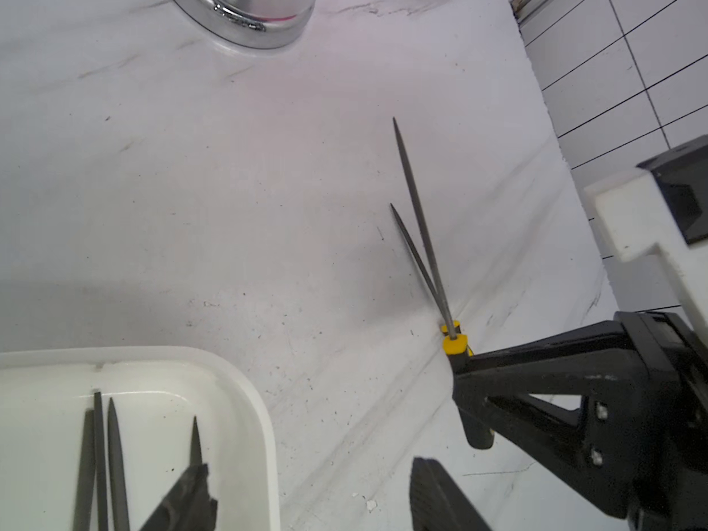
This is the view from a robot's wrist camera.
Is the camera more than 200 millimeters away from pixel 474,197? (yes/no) yes
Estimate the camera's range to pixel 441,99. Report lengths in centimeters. 47.2 centimeters
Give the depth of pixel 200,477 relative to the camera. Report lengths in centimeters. 8.5 centimeters
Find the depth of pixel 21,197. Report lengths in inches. 7.8 inches
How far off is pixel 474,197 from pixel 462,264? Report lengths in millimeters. 86 millimeters
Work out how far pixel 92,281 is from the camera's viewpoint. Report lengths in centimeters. 21.0 centimeters
